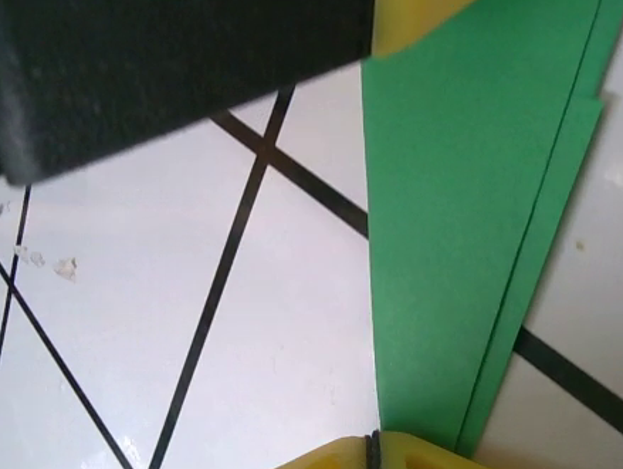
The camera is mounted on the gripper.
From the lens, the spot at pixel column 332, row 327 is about 10.3 cm away.
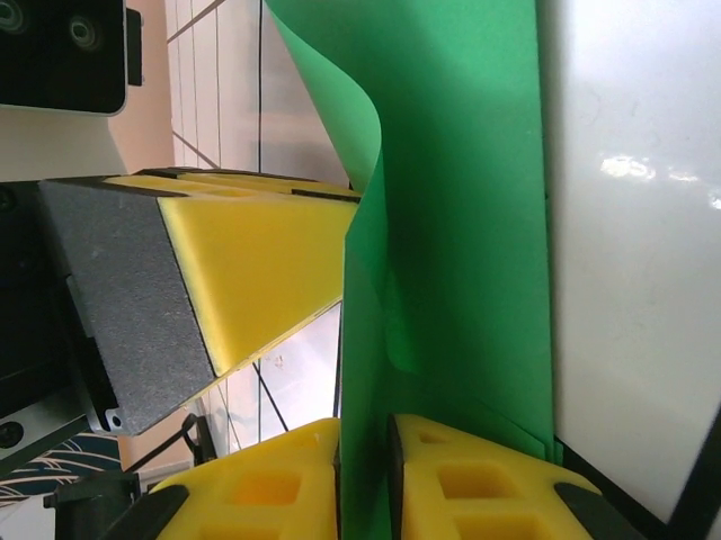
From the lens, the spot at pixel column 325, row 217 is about 8.9 cm away.
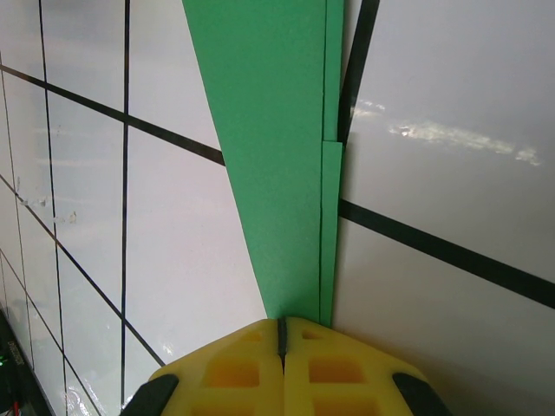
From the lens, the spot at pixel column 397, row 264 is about 7.1 cm away.
